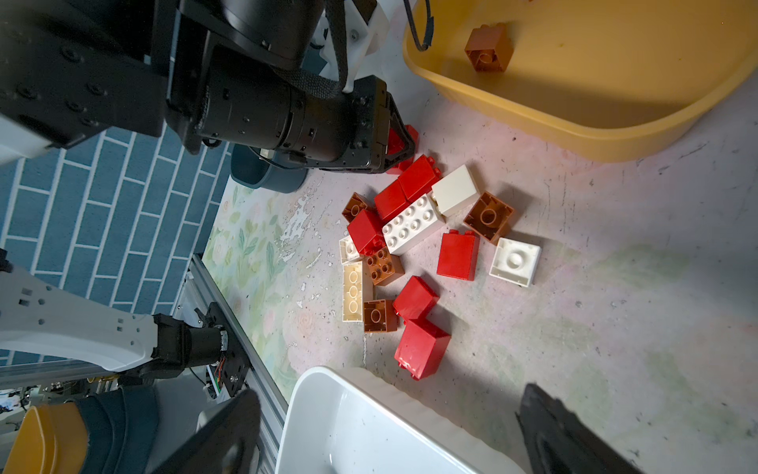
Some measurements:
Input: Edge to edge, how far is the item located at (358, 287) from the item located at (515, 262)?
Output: 13.4 centimetres
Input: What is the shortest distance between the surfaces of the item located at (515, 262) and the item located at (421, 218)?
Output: 5.8 centimetres
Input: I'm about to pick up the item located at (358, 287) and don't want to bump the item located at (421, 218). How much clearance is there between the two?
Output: 3.5 centimetres
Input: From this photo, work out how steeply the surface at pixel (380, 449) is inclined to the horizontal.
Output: 1 deg
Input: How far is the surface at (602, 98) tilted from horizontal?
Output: 1 deg
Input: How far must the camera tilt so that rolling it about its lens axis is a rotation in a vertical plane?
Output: 50 deg
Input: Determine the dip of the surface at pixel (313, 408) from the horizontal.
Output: 76 deg
